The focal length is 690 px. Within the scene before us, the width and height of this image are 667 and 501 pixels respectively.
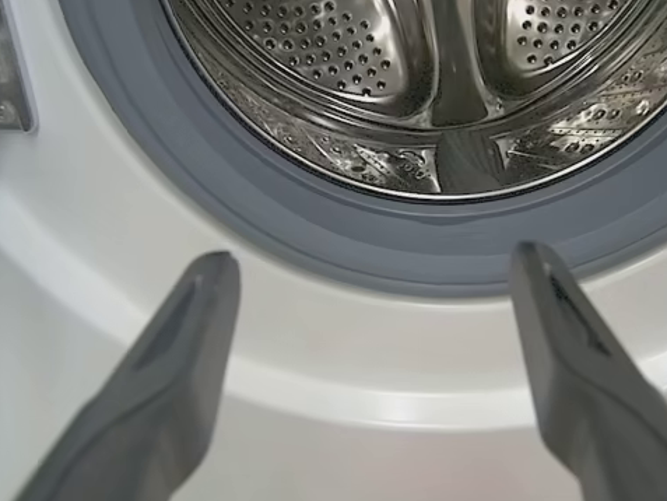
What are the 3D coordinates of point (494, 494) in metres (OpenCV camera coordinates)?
(0.093, 0.140, 0.410)

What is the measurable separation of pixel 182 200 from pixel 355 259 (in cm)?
8.4

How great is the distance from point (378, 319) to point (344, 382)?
0.146 feet

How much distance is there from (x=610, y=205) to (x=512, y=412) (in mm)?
125

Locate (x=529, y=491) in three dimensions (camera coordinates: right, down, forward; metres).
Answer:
(0.113, 0.138, 0.408)

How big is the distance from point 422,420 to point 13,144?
239 millimetres

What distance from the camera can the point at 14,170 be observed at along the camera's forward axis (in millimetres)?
304

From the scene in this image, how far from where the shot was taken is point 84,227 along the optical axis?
1.052 ft

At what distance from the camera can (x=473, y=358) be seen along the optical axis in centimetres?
36.7

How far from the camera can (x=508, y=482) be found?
0.402 metres

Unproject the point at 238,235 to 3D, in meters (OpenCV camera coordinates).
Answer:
(-0.043, -0.007, 0.319)

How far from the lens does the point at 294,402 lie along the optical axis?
37.1cm

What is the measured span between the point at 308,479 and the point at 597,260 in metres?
0.202

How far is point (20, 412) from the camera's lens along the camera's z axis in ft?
1.237

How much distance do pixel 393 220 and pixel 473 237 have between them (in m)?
0.041

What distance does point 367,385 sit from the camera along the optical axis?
0.378 metres

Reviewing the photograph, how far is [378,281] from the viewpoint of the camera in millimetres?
336

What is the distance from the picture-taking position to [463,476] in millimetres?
399
